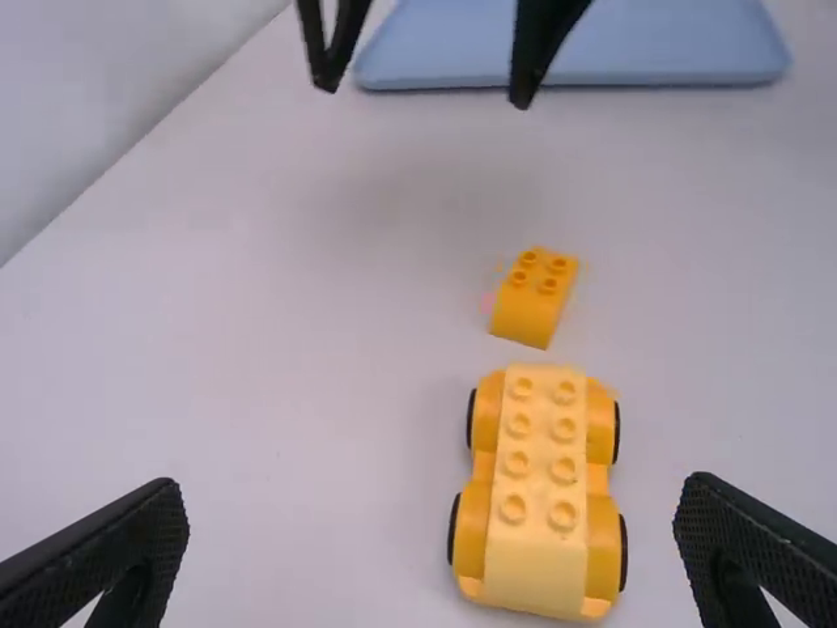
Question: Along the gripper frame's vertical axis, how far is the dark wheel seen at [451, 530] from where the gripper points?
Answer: Down by 2.9 inches

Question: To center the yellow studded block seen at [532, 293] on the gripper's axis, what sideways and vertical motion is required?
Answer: Right by 2.0 inches, down by 1.2 inches

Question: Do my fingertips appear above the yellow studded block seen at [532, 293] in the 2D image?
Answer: No

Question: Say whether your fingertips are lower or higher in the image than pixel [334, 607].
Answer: Higher

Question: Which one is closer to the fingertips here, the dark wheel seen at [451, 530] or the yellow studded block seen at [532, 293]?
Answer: The dark wheel

